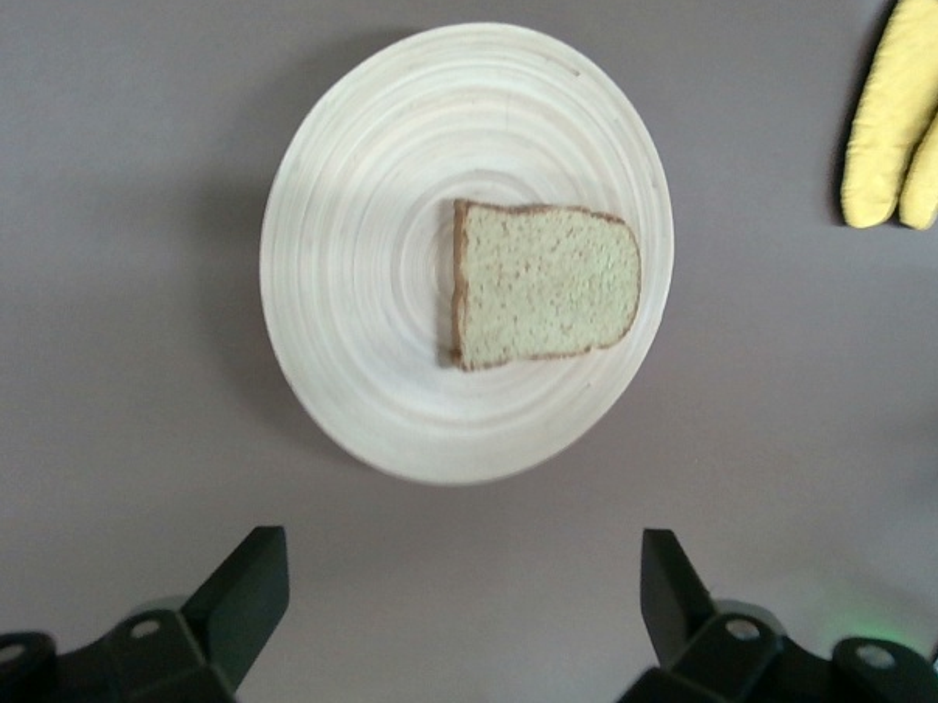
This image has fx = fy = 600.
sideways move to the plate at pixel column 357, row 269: 8.2 centimeters left
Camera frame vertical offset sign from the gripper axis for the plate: up
